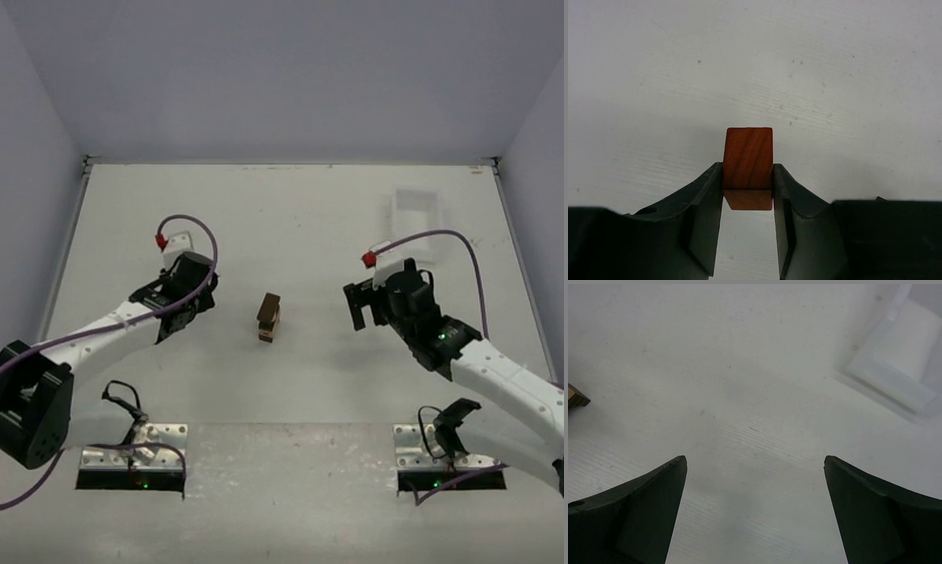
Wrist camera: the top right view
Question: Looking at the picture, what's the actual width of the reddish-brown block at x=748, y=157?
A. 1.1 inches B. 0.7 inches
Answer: A

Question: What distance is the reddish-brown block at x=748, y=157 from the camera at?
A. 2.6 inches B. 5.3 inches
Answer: B

